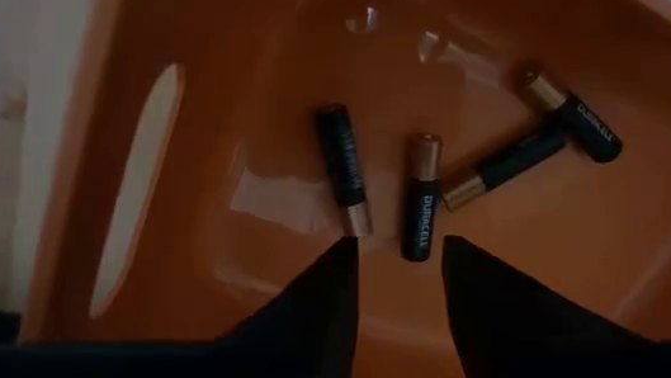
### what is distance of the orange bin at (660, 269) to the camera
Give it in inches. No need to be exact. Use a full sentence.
The camera sees the orange bin at (660, 269) at a depth of 6 in.

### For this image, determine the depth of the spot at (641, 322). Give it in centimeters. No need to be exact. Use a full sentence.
From the lens, the spot at (641, 322) is about 16 cm away.

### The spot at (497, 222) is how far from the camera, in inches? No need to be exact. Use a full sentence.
Measured from the camera, the spot at (497, 222) is 6 in away.

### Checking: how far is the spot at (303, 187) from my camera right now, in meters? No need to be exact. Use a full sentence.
The distance between the lens and the spot at (303, 187) is 0.14 m.

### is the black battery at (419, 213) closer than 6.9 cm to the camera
no

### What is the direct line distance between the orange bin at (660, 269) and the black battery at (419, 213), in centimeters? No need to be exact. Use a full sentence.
Measured in 3D, the distance from the orange bin at (660, 269) to the black battery at (419, 213) is 11 cm.

